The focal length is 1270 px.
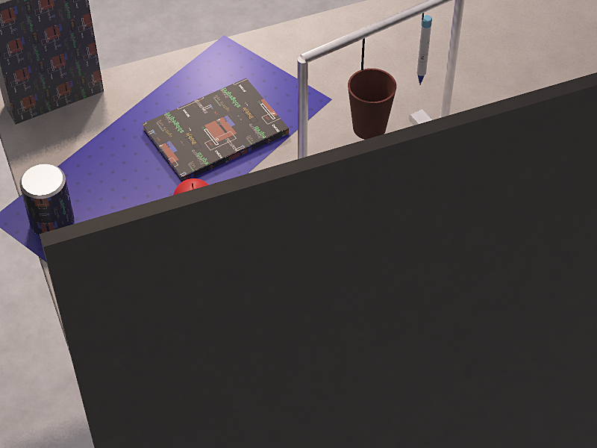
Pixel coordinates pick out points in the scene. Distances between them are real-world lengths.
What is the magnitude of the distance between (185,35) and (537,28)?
1.505 meters

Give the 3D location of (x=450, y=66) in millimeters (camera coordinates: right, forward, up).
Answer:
(250, 2100, 260)

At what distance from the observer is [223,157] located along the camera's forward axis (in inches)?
87.41

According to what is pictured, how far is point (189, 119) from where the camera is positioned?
2277 millimetres

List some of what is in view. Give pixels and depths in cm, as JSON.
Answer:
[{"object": "can", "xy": [46, 198], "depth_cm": 204.4}, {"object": "marker", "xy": [424, 47], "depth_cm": 201.9}]

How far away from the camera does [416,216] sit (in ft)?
5.516

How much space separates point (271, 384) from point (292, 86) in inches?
26.95

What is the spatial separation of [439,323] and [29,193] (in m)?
0.687

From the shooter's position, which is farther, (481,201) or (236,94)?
(236,94)

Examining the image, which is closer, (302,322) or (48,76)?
(302,322)

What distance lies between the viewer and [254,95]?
91.09 inches

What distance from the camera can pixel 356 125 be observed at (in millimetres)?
2007

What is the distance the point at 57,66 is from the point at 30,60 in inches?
2.17

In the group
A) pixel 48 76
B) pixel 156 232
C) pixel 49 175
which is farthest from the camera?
pixel 48 76

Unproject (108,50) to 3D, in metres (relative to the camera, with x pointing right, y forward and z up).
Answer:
(-0.548, 3.678, 0.501)

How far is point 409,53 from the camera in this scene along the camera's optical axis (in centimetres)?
240.4

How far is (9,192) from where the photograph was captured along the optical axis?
3344mm

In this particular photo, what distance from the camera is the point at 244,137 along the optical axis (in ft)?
7.380
